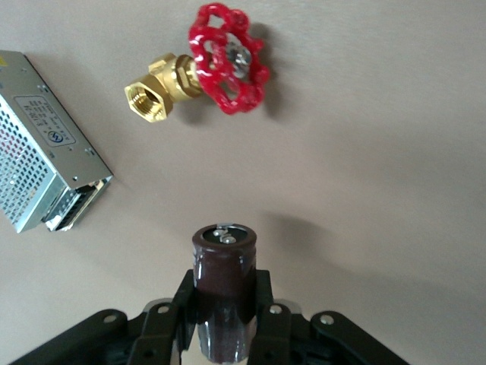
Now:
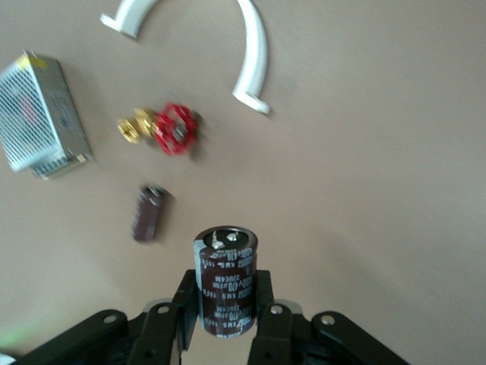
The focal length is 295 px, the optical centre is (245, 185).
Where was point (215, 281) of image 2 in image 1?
moved
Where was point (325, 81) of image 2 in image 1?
out of view
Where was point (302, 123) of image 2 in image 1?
out of view
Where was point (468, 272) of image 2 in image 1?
out of view
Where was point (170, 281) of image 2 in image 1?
hidden
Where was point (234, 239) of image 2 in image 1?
moved
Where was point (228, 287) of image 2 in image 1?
moved
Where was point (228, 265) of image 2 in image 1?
moved
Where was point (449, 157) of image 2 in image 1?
out of view
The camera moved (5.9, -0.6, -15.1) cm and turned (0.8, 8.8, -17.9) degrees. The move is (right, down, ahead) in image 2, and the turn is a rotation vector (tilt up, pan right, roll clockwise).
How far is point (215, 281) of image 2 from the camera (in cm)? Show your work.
Match in image 1: it moved, so can't triangulate
Depth by eye ≈ 13.2 cm
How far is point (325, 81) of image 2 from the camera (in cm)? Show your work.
Match in image 1: out of view, so can't triangulate
Depth by eye ≈ 26.4 cm
